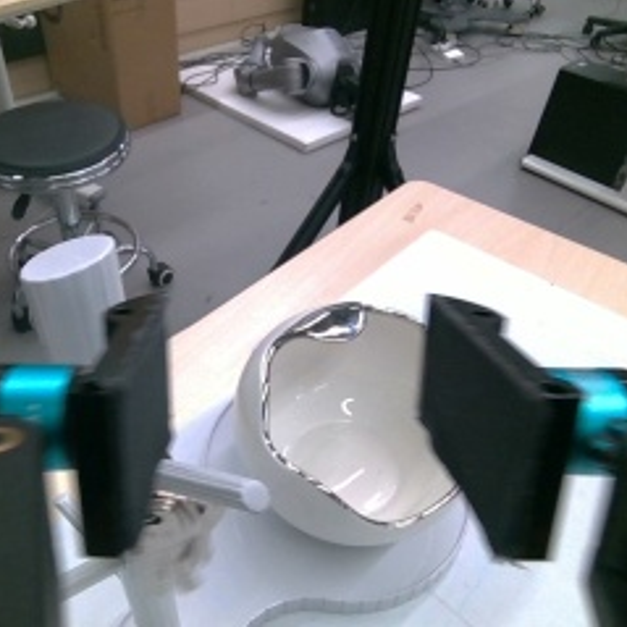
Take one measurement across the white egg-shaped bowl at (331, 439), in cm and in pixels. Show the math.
Actual size ≈ 11.9 cm
Opposite edges: (315, 314), (363, 545)
Apparent size = sqrt((363 - 315)^2 + (545 - 314)^2) = 236 px
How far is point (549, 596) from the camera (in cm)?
31.7
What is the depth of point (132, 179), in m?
1.912
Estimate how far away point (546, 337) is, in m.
0.469
